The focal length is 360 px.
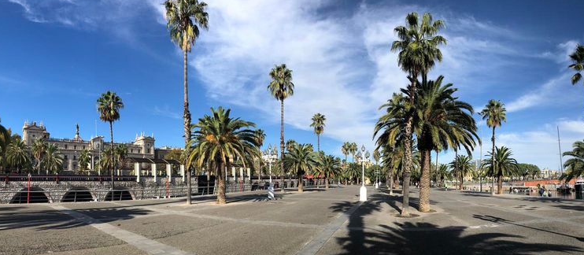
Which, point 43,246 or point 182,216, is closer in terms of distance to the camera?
point 43,246

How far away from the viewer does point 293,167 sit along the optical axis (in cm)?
5253

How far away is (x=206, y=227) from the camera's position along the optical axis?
48.0 ft

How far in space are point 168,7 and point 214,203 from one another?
15.6 m

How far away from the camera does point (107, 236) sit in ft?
38.9

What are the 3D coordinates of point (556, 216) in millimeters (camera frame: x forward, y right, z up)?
(19762, 14632, -4895)

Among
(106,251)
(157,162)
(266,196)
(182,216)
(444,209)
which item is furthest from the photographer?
(157,162)

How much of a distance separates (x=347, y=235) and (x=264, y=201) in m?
18.2

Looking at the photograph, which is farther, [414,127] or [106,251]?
[414,127]

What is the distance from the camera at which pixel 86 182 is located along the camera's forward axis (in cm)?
4811

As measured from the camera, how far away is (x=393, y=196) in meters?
42.1

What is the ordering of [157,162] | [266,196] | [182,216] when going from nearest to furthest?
[182,216] → [266,196] → [157,162]

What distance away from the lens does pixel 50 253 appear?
9256 mm

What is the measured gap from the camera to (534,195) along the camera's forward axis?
51.5 meters

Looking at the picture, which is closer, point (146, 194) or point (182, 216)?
point (182, 216)

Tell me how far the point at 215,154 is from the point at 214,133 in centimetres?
155

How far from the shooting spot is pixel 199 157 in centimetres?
2620

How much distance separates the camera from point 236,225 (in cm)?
1538

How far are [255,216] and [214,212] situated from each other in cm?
375

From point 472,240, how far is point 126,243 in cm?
1086

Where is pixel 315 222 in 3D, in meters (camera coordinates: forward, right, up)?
(16.58, 1.06, -4.34)

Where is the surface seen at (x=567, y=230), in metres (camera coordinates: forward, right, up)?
(14.04, 10.83, -4.07)

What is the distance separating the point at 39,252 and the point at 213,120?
18.0m
